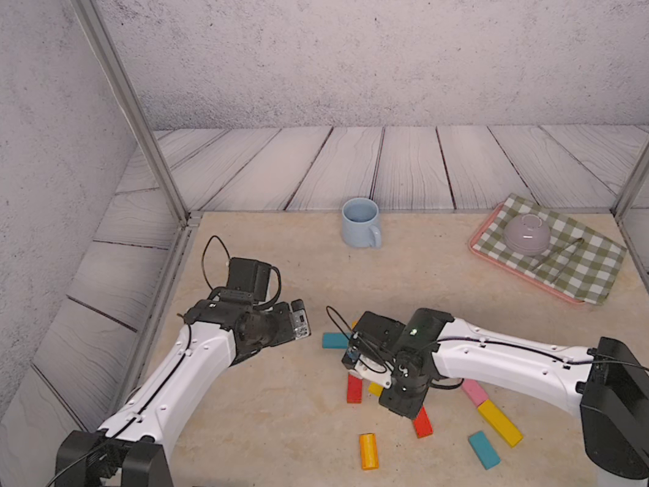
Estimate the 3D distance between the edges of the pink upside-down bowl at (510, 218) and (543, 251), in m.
0.111
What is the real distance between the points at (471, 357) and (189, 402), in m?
0.321
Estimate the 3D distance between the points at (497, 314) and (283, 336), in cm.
49.9
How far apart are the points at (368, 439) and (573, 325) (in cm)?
51.1
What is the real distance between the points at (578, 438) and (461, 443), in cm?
21.7
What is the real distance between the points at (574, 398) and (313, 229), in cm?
84.9
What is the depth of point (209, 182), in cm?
120.3
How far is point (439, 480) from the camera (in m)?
0.813
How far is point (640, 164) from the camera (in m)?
1.138
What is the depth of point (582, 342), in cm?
98.7
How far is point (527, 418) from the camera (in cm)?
88.2
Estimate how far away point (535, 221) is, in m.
1.126
